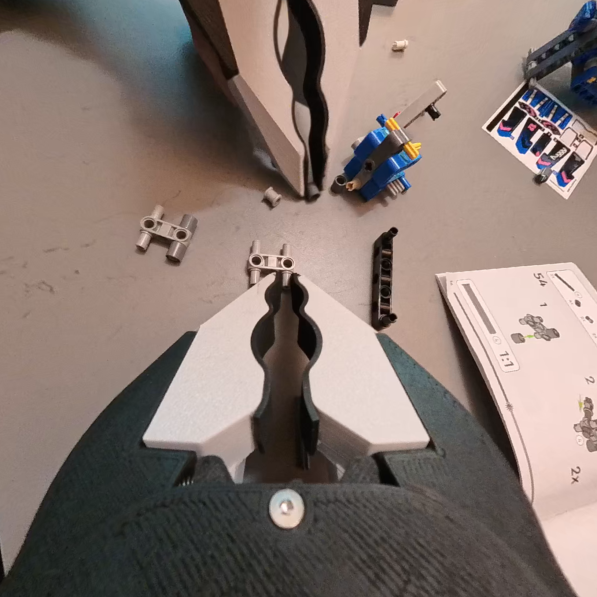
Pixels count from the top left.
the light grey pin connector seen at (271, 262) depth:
6.1 in
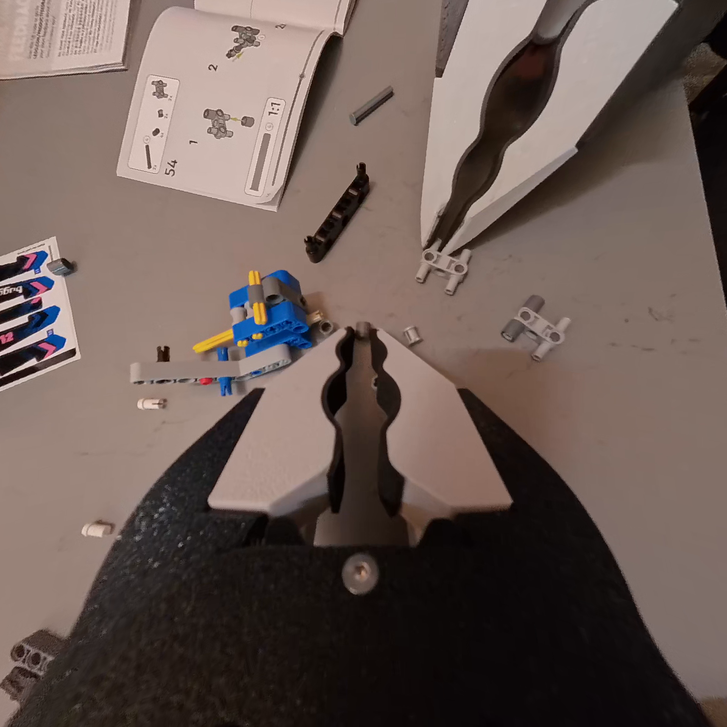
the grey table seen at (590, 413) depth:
5.5 in
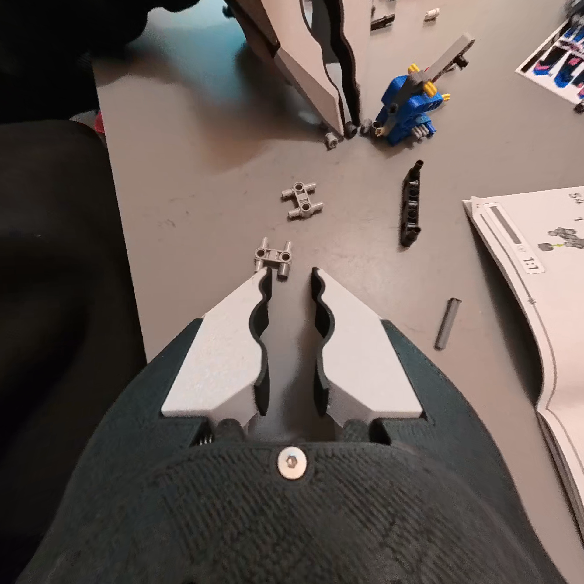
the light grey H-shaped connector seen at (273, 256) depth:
6.1 in
